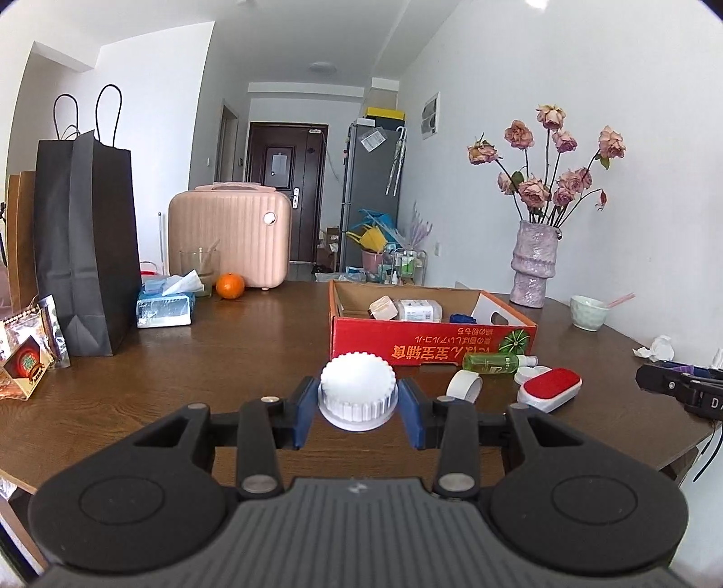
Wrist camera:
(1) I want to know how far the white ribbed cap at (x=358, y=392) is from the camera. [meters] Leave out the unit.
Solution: 0.132
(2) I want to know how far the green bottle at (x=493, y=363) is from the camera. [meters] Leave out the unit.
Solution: 0.460
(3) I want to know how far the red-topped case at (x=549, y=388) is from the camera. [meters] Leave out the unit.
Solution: 0.379
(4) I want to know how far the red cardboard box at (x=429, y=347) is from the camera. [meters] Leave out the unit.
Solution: 0.475
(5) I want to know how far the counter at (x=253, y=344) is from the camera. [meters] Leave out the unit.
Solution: 0.506
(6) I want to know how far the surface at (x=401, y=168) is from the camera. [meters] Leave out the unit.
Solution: 3.206
